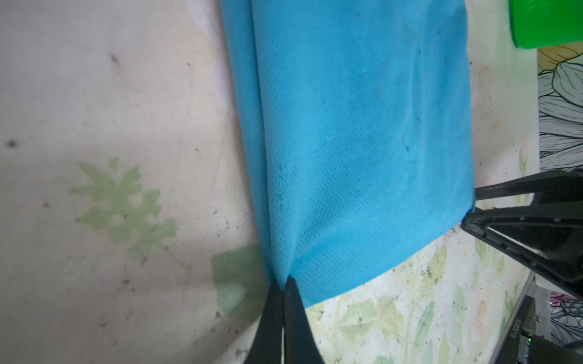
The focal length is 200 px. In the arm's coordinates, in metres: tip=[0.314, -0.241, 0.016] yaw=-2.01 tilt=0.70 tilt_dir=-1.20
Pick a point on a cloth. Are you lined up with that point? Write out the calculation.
Cloth: pixel (351, 75)
Where the gripper would land if lowered straight down: (275, 286)
Error right in the image ~ 0.032 m
Error up in the image ~ 0.097 m
Image right, in the arm's axes = (cos(yaw), sin(yaw)) = (cos(-2.01), sin(-2.01)) = (-0.425, -0.905)
Image up, in the arm's axes = (-sin(yaw), cos(yaw)) = (0.905, -0.425)
Move = error right * image right + error up * image up = 0.032 * (-0.425, -0.905) + 0.097 * (0.905, -0.425) = (0.074, -0.070) m
Target = tip + move = (0.314, -0.241) + (0.074, -0.070) = (0.388, -0.311) m
Length of the move = sqrt(0.074**2 + (-0.070)**2) = 0.102 m
Lined up (within 0.02 m)? 0.102 >= 0.02, so no
